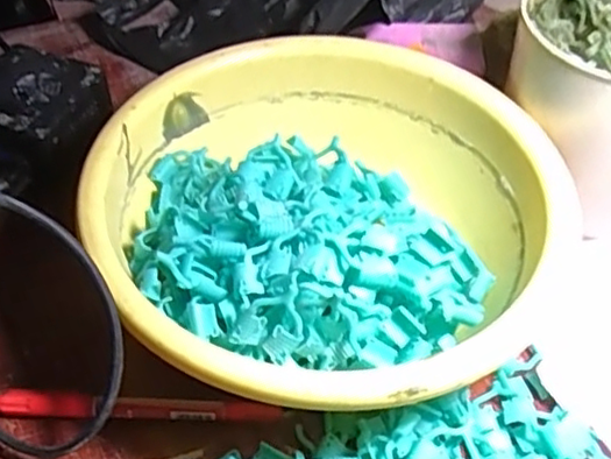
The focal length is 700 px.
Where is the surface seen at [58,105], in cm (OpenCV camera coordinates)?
(-15.4, -7.7, 42.3)

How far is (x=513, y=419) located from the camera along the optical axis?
33.8cm

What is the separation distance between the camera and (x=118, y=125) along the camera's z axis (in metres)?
0.365

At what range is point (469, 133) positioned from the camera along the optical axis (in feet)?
1.321

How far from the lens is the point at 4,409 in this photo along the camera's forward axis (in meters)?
0.323

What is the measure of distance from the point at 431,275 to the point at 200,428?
13.0cm

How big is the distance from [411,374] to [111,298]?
12.6cm

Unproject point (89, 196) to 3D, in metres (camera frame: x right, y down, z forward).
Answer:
(-0.105, -0.016, 0.326)

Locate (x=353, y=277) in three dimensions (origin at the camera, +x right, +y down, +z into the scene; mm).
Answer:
(19, 22, 313)

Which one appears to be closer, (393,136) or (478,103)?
(478,103)

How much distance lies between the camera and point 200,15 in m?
0.532

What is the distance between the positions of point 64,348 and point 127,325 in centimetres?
8.4

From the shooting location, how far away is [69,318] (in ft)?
1.196

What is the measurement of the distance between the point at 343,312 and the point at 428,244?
0.197 feet

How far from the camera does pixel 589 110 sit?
1.213 ft

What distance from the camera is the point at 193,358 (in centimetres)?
27.7

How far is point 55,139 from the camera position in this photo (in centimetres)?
41.0

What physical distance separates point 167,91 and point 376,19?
139 mm

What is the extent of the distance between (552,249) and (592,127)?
0.264ft
